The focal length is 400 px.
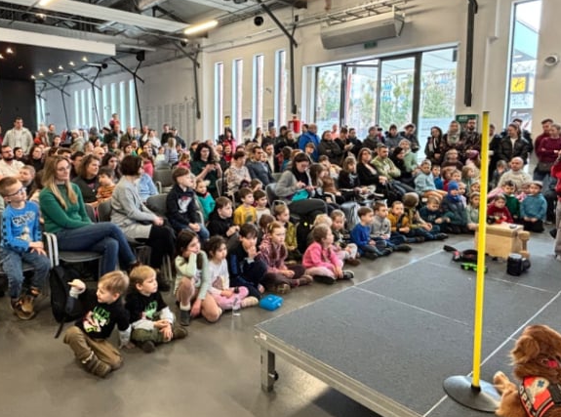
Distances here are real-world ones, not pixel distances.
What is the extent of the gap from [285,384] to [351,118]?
8.72 m

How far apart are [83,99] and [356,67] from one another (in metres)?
14.5

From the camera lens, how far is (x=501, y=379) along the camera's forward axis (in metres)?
1.84

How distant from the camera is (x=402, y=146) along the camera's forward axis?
7274 millimetres

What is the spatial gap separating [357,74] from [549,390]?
9.20m

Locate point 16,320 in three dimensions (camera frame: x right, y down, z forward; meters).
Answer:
(-2.02, 0.85, 2.88)

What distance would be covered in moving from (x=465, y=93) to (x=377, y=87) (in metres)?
2.30

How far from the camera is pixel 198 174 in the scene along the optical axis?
527cm

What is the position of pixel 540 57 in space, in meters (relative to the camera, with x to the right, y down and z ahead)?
(4.16, -2.54, 7.13)

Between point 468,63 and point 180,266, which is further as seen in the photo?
point 468,63

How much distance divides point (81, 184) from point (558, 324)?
3.99m

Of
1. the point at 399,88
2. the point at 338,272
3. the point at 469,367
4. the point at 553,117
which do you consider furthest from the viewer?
the point at 399,88

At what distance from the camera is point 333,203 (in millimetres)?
5219

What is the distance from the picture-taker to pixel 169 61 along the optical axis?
43.4 ft

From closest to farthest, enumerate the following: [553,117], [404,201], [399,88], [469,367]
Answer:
[469,367]
[404,201]
[553,117]
[399,88]

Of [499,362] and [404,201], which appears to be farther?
[404,201]

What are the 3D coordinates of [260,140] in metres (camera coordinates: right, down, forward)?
(-0.49, -1.52, 8.69)

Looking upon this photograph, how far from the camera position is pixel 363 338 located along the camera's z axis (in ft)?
7.07

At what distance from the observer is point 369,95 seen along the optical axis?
985 cm

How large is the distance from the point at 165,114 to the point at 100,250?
11.7 metres

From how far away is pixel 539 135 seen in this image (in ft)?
23.3

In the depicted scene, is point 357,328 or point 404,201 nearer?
point 357,328

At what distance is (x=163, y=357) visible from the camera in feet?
8.41
